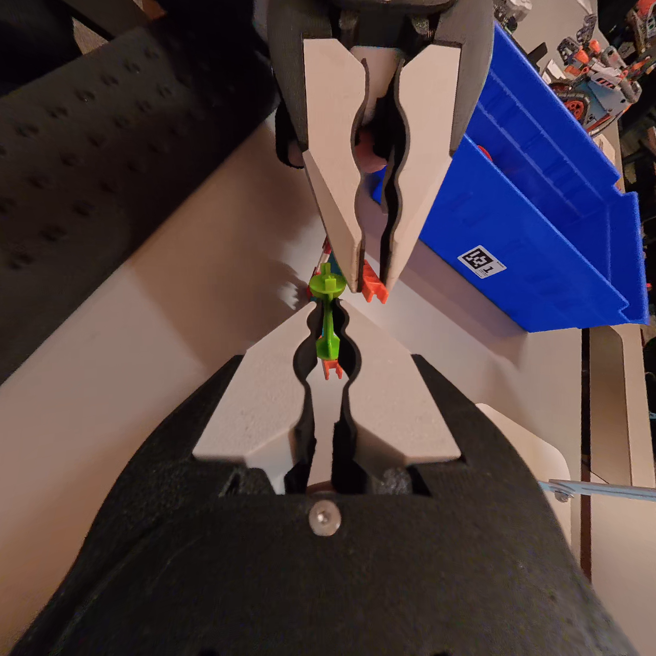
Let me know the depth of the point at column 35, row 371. The estimated depth of the point at column 35, row 371 from the camera is 148 millimeters.
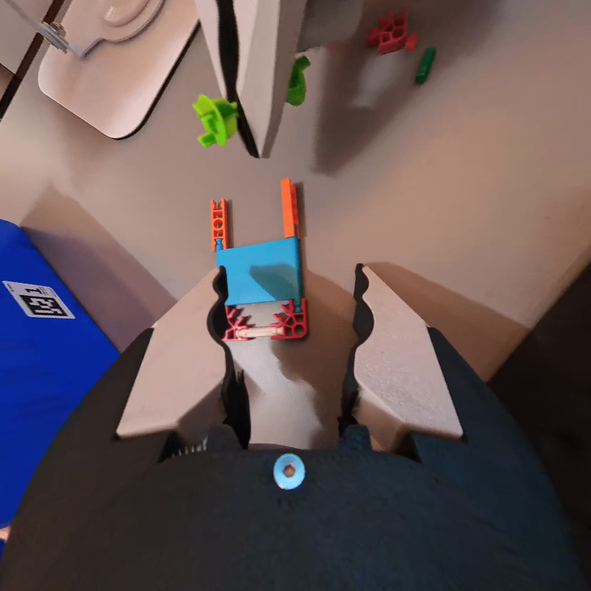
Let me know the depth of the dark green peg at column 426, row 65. The estimated depth of the dark green peg at column 426, row 65 from the camera is 146 millimeters.
